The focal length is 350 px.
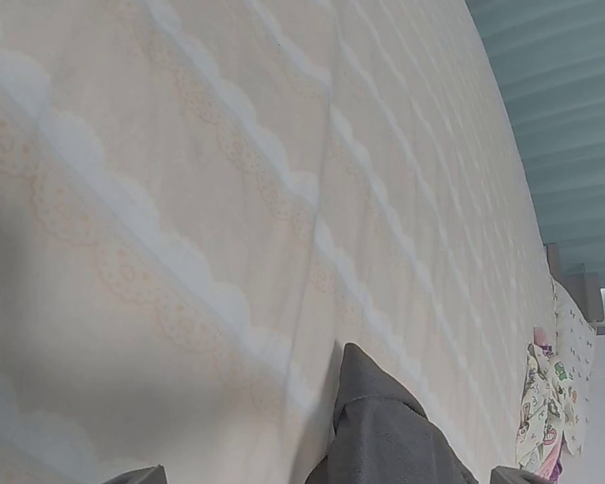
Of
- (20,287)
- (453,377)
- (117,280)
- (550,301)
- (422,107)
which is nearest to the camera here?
(20,287)

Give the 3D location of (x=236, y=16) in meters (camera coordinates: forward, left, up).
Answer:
(0.181, 0.037, 0.124)

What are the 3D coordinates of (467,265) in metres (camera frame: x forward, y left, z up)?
(0.401, -0.197, -0.024)

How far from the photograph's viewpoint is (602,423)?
3.650 feet

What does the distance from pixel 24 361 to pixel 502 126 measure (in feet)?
3.68

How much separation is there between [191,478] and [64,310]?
0.08 m

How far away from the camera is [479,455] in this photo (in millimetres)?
365

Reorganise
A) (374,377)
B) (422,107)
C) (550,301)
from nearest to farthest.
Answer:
(374,377) < (422,107) < (550,301)

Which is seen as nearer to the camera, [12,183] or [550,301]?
[12,183]

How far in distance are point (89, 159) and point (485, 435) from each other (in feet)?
1.65

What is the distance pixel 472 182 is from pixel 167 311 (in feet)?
1.58

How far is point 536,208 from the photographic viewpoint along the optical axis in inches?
64.32

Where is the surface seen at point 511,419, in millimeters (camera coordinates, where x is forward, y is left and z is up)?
(527, -381, -311)

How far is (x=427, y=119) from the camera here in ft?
1.24

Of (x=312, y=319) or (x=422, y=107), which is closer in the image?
(x=312, y=319)

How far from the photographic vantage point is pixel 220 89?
0.535ft

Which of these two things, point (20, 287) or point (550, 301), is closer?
point (20, 287)

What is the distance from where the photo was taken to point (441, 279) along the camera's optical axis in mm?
327

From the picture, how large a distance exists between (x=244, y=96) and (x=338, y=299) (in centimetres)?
11.9

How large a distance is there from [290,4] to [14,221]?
213 mm

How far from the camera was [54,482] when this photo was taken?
7.9cm

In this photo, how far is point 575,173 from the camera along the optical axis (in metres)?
1.42

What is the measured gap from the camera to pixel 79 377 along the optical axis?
9.5 centimetres
